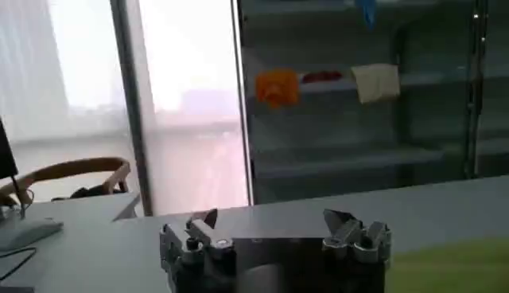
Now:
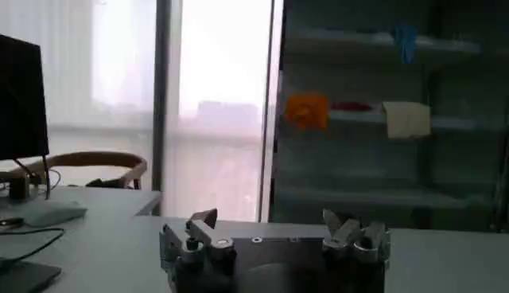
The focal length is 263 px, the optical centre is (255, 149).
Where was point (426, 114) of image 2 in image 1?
[394, 74]
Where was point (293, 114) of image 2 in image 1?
[263, 93]
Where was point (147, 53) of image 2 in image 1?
[109, 52]
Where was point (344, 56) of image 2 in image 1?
[309, 26]
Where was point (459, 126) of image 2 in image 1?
[427, 80]
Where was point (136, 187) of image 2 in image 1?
[122, 189]
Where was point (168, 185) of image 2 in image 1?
[155, 182]
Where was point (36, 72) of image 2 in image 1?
out of view
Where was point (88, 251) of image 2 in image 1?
[65, 265]
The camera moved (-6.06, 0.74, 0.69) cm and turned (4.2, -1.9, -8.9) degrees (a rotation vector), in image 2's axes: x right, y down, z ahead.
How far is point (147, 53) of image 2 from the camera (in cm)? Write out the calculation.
Match in image 1: (109, 52)
Lens distortion: small
With the camera's turn undone = (109, 52) rotated by (-4.2, 1.9, 8.9) degrees = (138, 55)
Disparity in x = 138 − 147 = -9 px, too small to triangulate
Depth ≈ 168.9 cm
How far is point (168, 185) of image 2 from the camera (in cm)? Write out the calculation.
Match in image 1: (155, 182)
Lens distortion: small
With the camera's turn undone = (155, 182) rotated by (-4.2, 1.9, 8.9) degrees = (159, 186)
Disparity in x = 159 − 168 = -9 px, too small to triangulate
Depth ≈ 176.0 cm
